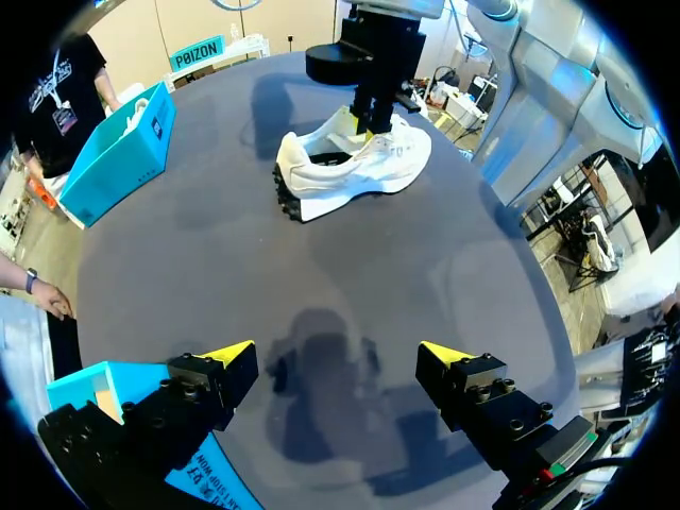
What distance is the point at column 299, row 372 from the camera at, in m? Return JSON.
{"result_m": 0.246}
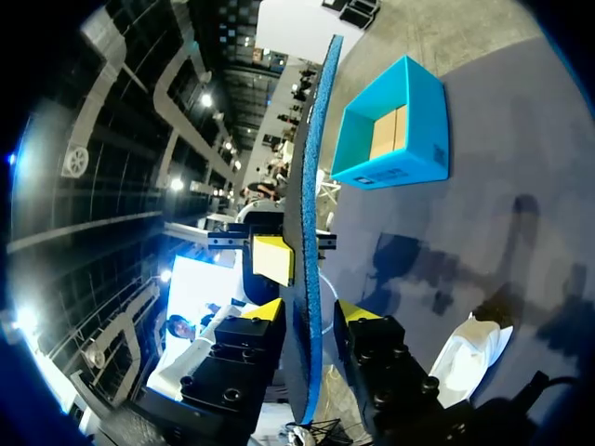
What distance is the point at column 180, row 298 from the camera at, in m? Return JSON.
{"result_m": 1.475}
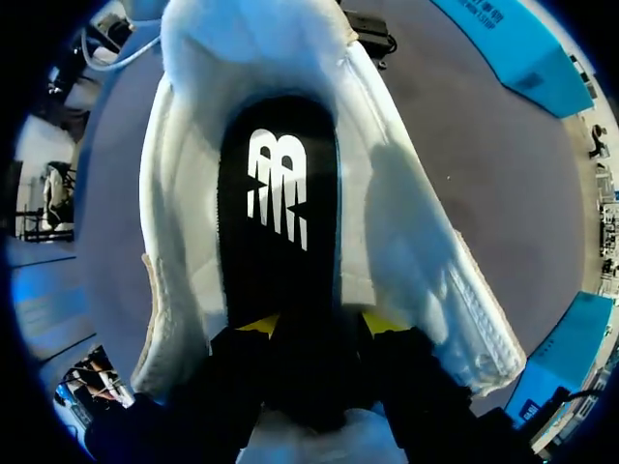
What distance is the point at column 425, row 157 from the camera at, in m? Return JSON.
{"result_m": 0.131}
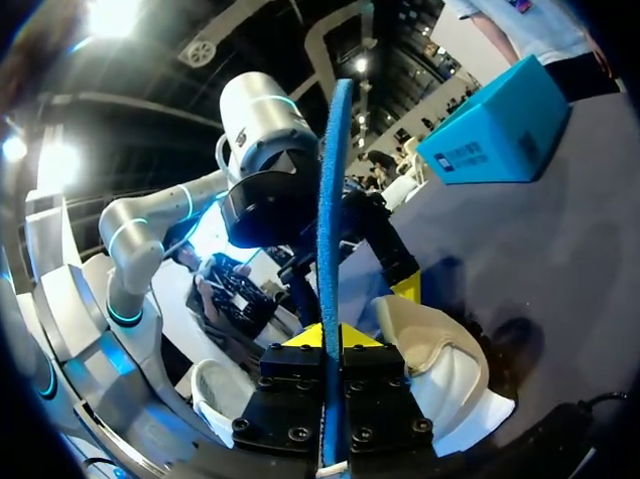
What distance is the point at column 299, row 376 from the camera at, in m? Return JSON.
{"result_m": 0.071}
